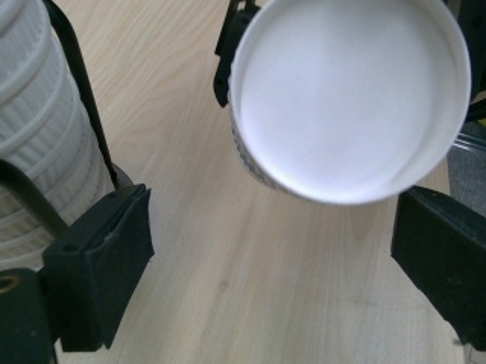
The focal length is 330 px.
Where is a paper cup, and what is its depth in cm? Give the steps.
Location: (350, 79)
Edges: (230, 102), (468, 102)
Span in pixels = 468 - 230 = 238 px
True span ≈ 5.7 cm
Distance from the camera = focal length × true span / span in pixels = 330 × 5.7 / 238 = 7.9 cm
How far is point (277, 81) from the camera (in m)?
0.08
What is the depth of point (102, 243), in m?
0.07
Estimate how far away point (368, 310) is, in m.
0.20
